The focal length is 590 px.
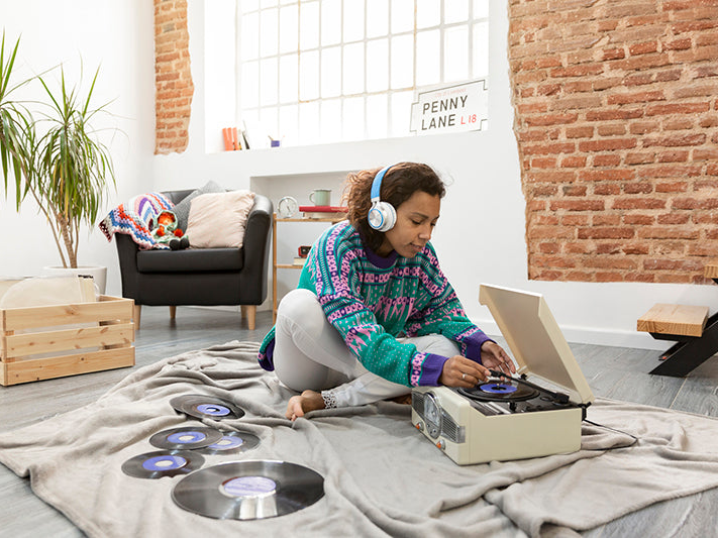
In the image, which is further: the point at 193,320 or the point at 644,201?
the point at 193,320

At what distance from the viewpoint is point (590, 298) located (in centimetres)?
312

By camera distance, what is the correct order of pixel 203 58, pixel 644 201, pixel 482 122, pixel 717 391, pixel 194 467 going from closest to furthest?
1. pixel 194 467
2. pixel 717 391
3. pixel 644 201
4. pixel 482 122
5. pixel 203 58

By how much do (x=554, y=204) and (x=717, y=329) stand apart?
3.66 ft

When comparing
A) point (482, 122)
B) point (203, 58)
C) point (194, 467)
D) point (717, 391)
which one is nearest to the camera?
point (194, 467)

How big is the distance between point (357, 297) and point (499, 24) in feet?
7.95

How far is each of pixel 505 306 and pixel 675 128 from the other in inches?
76.6

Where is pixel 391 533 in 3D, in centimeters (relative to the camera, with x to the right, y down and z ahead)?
(6, 46, 101)

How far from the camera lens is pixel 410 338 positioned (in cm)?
172

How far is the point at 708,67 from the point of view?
282cm

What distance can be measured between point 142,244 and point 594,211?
250 centimetres

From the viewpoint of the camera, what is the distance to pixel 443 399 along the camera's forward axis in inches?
54.0

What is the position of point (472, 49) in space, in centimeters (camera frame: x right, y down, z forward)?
(71, -139, 373)

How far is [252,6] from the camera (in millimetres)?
4634

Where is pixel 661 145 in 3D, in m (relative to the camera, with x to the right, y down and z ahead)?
(1.50, -0.61, 2.93)

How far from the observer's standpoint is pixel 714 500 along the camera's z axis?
1196mm

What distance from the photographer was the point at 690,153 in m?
2.87

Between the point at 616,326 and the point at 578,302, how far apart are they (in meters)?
0.22

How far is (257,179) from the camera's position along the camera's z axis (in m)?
4.32

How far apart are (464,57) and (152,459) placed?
3219 millimetres

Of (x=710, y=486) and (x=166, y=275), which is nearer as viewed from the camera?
(x=710, y=486)

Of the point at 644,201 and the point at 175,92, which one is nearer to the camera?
the point at 644,201

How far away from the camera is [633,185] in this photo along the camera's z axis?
3.00 meters
